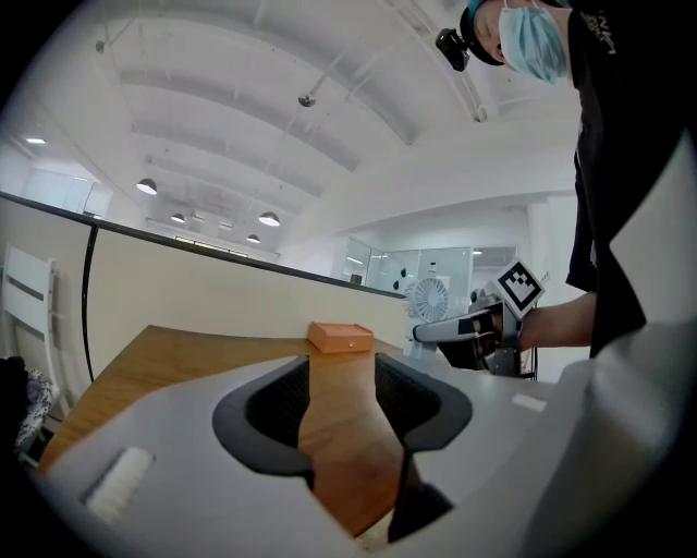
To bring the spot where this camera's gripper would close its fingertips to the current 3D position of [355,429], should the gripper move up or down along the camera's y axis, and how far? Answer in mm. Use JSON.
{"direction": "down", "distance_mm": 216}

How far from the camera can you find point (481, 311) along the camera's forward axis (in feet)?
0.577

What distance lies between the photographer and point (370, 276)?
191.84 inches

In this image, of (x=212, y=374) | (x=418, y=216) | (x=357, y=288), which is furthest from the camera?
(x=418, y=216)

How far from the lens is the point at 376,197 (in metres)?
2.836

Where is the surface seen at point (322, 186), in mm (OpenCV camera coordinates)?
(-632, -2536, 4265)

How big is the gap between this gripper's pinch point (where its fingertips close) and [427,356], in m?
0.162

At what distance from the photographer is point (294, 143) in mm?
2783

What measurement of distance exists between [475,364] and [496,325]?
8.2 centimetres

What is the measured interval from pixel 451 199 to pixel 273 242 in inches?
231.15

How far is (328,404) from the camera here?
289 mm

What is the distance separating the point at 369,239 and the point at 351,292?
4.063m

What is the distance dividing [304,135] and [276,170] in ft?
4.508

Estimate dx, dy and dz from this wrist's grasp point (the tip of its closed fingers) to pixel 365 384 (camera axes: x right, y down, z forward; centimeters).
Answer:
(4.6, 23.8, 28.8)

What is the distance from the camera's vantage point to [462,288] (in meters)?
3.186

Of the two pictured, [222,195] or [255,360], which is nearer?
[255,360]

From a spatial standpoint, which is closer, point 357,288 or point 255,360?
point 255,360

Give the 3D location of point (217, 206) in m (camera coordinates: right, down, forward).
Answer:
(-4.487, -2.471, 4.644)

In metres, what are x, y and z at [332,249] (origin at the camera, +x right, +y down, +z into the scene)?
(-0.306, -0.671, 3.899)

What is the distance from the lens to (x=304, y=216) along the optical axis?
529.0 centimetres

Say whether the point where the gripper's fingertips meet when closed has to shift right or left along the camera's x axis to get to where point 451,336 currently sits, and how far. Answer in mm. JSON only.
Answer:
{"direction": "right", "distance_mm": 127}

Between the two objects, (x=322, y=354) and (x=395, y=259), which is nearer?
(x=322, y=354)

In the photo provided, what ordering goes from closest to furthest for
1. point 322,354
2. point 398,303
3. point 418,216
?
point 322,354 < point 398,303 < point 418,216

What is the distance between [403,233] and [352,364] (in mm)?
4437

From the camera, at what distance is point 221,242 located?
4833 millimetres

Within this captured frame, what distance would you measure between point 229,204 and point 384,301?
20.525 feet

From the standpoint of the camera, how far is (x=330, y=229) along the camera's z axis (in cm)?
385.3
